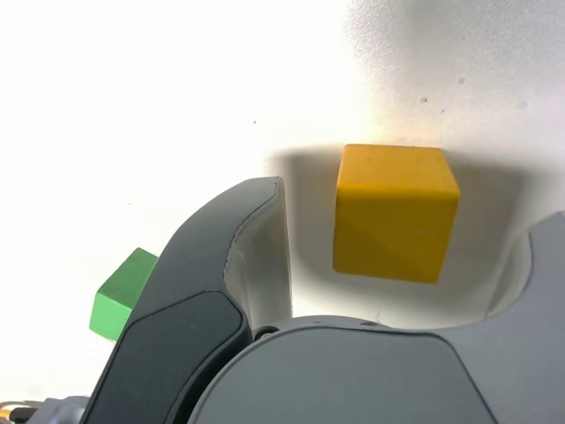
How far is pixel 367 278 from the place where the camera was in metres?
0.188

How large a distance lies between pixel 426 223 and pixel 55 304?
0.930ft

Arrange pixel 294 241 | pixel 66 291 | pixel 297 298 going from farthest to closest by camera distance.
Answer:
pixel 66 291
pixel 297 298
pixel 294 241

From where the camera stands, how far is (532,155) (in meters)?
0.136

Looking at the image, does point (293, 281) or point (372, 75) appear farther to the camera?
point (293, 281)

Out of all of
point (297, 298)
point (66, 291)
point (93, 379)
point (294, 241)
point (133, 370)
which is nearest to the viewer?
point (133, 370)

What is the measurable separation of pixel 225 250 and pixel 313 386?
0.136ft

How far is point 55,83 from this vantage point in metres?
0.166

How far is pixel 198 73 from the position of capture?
0.148m

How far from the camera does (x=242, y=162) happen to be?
0.167 metres

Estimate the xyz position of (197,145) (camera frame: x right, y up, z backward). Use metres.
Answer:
(-0.040, 0.033, -0.167)

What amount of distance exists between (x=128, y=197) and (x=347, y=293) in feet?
0.447

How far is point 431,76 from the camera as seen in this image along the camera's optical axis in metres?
0.129

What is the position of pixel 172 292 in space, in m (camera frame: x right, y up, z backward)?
(-0.024, -0.018, -0.076)

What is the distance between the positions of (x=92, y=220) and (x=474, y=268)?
0.713ft

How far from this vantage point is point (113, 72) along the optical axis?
0.515ft

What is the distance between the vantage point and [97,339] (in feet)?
0.929

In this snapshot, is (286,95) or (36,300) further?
(36,300)

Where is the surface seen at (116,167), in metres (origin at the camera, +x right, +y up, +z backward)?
(-0.088, 0.024, -0.185)

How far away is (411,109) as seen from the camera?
0.449 feet

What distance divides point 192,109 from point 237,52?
3.4 centimetres

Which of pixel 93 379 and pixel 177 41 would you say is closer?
pixel 177 41

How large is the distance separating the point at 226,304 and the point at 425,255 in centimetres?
7.8
